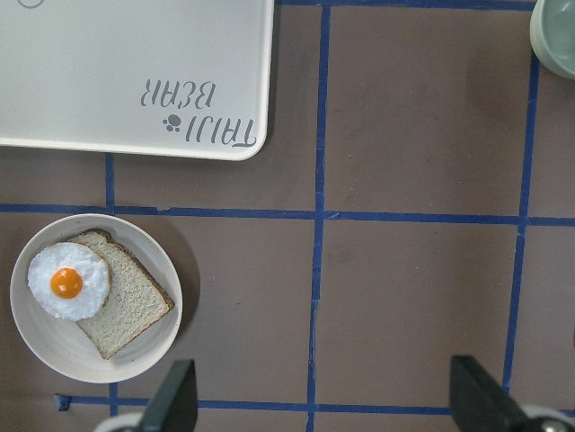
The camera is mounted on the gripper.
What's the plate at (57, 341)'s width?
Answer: 8 in.
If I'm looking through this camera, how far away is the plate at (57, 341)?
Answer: 20 in.
